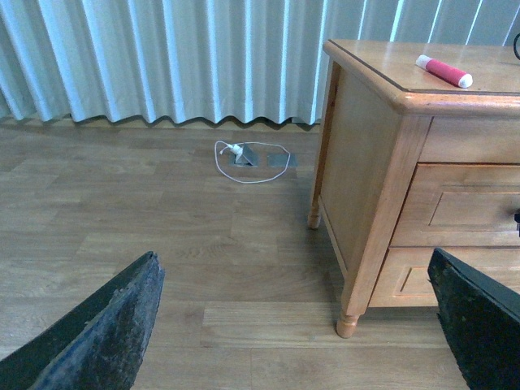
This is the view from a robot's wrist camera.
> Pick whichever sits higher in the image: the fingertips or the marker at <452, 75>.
the marker at <452, 75>
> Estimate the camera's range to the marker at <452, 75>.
39.0 cm
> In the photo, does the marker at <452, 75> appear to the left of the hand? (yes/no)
no
